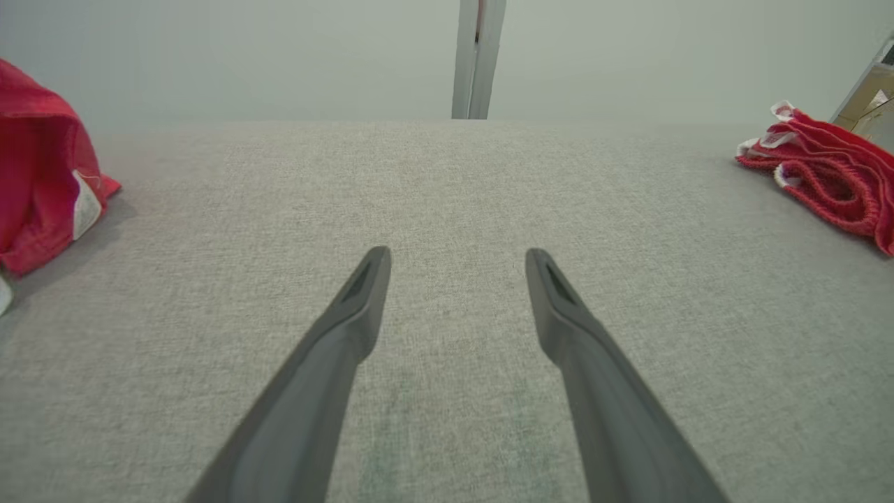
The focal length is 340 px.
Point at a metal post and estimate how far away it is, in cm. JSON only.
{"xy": [476, 59], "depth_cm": 61.5}
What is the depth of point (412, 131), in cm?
32.9
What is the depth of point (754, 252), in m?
0.218
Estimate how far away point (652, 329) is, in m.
0.168
